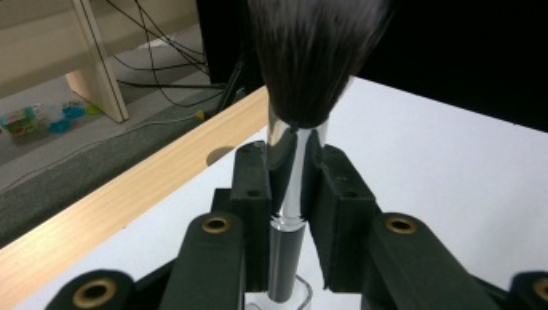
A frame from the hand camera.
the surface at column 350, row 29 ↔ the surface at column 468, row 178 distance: 36.8cm
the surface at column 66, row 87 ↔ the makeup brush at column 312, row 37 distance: 229.3cm
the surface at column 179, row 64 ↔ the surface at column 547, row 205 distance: 208.4cm
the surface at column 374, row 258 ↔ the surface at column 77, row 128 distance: 187.6cm
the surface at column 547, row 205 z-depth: 34.3cm
